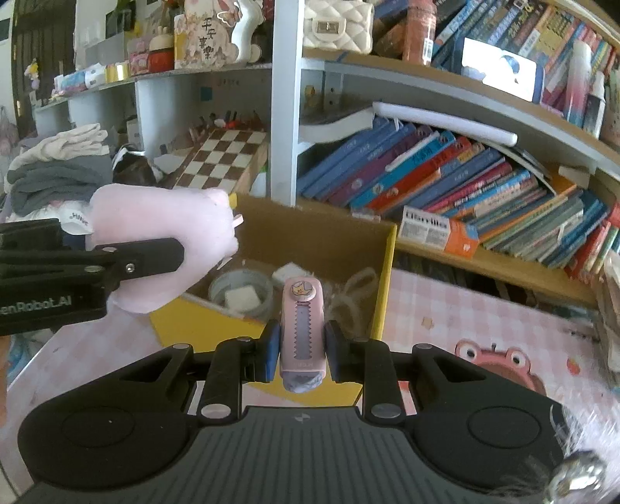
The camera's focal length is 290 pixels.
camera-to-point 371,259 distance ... 400mm
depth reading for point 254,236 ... 449mm
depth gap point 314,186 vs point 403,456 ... 514mm
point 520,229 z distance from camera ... 434mm
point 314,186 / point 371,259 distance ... 223mm
